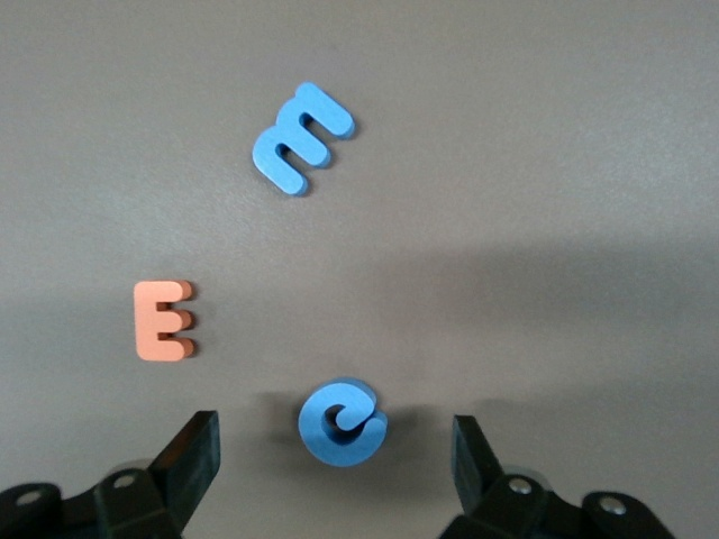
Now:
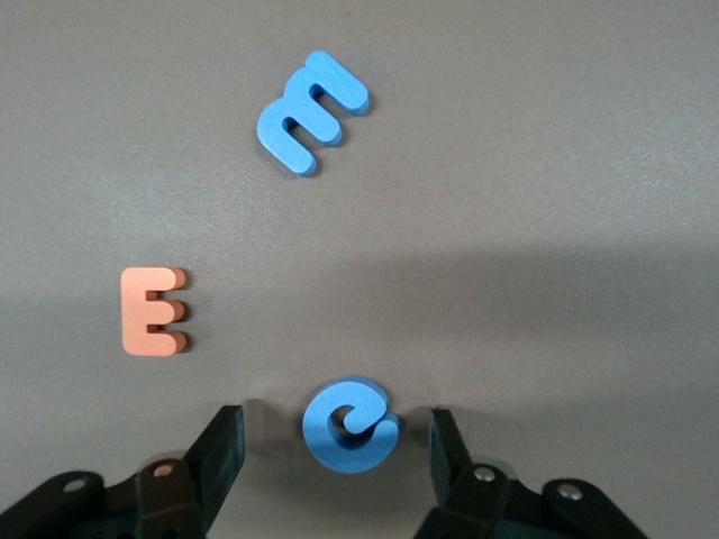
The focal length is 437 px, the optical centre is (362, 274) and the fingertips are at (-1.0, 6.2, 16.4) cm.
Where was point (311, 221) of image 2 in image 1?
[304, 237]
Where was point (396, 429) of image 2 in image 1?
[383, 426]
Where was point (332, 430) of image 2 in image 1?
[325, 427]
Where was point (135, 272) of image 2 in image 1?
[146, 285]
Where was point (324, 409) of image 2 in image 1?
[318, 408]
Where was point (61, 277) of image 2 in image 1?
[80, 290]
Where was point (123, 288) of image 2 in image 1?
[135, 299]
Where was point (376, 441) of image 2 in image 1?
[366, 437]
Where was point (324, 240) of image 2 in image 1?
[315, 254]
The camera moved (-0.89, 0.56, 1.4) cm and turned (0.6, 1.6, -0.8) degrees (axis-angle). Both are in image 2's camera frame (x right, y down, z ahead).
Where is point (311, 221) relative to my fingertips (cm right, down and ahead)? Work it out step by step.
In image 1: (304, 237)
Lens distortion: small
Corrected for the turn = (304, 237) rotated by (-0.6, -1.6, 0.8) degrees = (292, 241)
Shift in y = 241 − 221 = 20 px
Pixels from centre = 241 − 274 = -33 px
Depth = (focal length × move down − pixels from centre × move ahead) ÷ shift = (437 × 0.56 − (-33) × 1.4) ÷ 20 = (244.72 − (-46.2)) ÷ 20 = 290.92 ÷ 20 = 14.5 cm
Right of the camera = (x − centre x) × depth ÷ focal length = (311 − 362) × 14.5 ÷ 437 = -1.7 cm
Down from the camera = (y − centre y) × depth ÷ focal length = (221 − 274) × 14.5 ÷ 437 = -1.8 cm
Offset = (right, down, depth) − fingertips = (-1.7, -1.8, 14.5) − (-1.0, 6.2, 16.4) = (-0.7, -8.0, -1.9) cm
Is that point where the fingertips would close? no
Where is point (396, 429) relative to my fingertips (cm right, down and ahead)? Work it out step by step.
In image 1: (383, 426)
Lens distortion: small
Corrected for the turn = (383, 426) rotated by (-0.6, -1.6, 0.8) degrees = (369, 431)
Shift in x = 369 − 396 = -27 px
Pixels from centre = 369 − 362 = 7 px
Depth = (focal length × move right − pixels from centre × move ahead) ÷ shift = (437 × (-0.89) − 7 × 1.4) ÷ (-27) = (-388.93 − 9.8) ÷ (-27) = -398.73 ÷ (-27) = 14.8 cm
Right of the camera = (x − centre x) × depth ÷ focal length = (396 − 362) × 14.8 ÷ 437 = 1.2 cm
Down from the camera = (y − centre y) × depth ÷ focal length = (429 − 274) × 14.8 ÷ 437 = 5.2 cm
Offset = (right, down, depth) − fingertips = (1.2, 5.2, 14.8) − (-1.0, 6.2, 16.4) = (2.2, -1.0, -1.6) cm
Is that point where the fingertips would close? maybe
